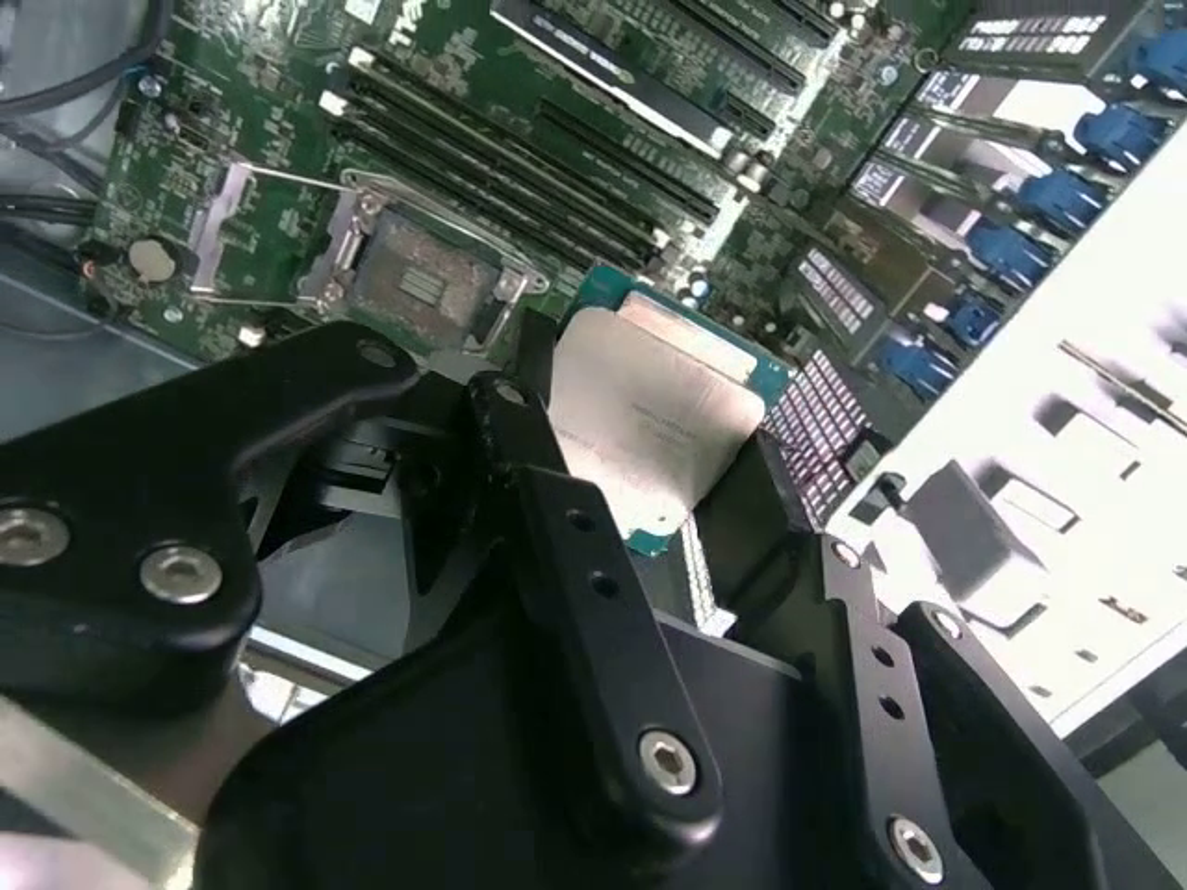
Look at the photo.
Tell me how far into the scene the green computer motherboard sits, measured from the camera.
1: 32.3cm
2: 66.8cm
1
